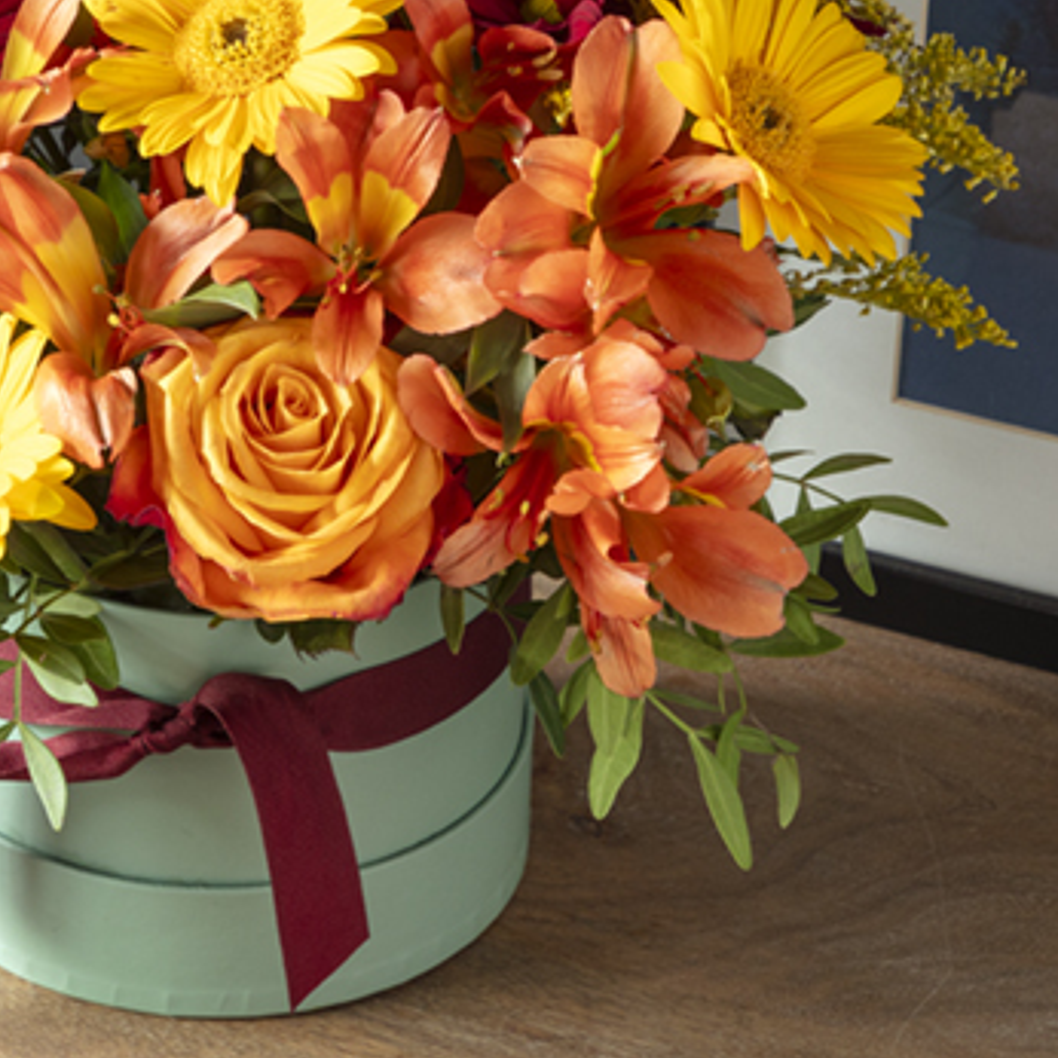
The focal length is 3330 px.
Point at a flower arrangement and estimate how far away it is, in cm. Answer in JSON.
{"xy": [233, 148], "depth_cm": 71.6}
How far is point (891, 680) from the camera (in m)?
1.02
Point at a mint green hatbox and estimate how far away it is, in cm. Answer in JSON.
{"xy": [200, 833], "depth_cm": 82.2}
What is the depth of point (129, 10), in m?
0.72
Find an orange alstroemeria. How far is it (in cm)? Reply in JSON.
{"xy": [564, 487], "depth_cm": 71.3}
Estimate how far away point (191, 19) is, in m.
0.73
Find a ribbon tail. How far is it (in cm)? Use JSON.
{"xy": [298, 827], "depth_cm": 80.5}
